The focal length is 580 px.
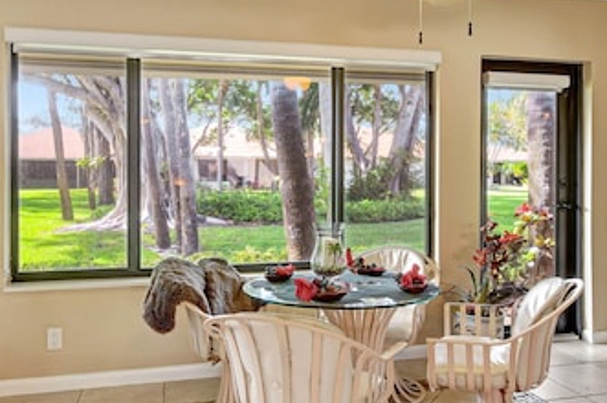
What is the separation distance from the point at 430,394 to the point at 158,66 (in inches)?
103

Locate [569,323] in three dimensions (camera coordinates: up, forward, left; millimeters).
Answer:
(-962, 4656, -2118)

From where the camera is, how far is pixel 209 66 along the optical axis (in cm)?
373

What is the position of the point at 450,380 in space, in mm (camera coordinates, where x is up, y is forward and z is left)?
(-741, 2456, -612)

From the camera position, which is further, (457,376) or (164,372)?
(164,372)

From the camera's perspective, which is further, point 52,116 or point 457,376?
point 52,116

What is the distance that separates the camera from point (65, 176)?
362 cm

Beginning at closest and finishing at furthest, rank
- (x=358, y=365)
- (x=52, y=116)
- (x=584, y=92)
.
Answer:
(x=358, y=365), (x=52, y=116), (x=584, y=92)

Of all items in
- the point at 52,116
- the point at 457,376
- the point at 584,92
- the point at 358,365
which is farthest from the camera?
the point at 584,92

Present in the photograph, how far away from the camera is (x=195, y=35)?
3620mm

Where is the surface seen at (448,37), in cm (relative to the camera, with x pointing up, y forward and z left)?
(118, 406, -104)

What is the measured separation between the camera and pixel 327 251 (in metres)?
2.91

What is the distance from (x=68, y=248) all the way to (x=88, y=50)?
4.08ft

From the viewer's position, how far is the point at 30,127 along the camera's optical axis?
3545 mm

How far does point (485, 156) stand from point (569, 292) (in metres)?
1.95

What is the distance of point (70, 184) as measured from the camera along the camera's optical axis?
3634mm

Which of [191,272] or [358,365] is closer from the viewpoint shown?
[358,365]

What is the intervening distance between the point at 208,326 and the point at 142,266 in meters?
1.70

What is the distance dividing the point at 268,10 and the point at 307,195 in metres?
1.27

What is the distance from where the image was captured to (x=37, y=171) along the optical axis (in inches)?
141

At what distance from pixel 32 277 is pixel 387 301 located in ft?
7.56

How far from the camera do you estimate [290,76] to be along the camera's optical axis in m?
3.89

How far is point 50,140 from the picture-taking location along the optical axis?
3.59m
